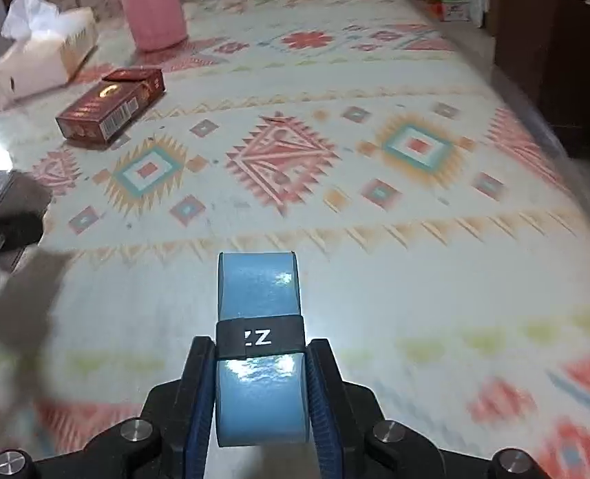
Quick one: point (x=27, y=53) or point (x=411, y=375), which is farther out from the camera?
I think point (x=27, y=53).
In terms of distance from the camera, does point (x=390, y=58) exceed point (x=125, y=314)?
yes
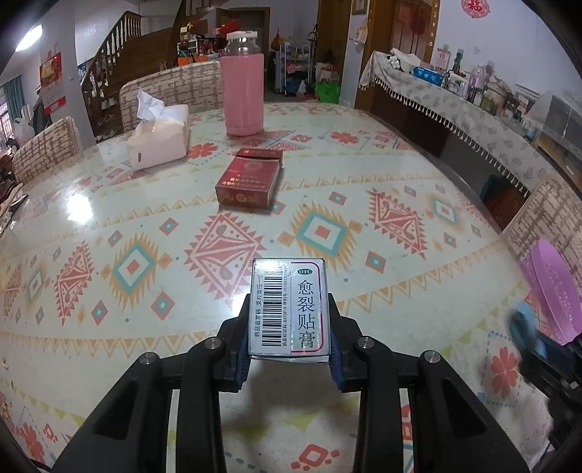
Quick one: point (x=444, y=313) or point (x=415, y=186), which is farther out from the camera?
I think point (x=415, y=186).
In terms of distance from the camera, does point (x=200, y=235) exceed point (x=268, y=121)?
no
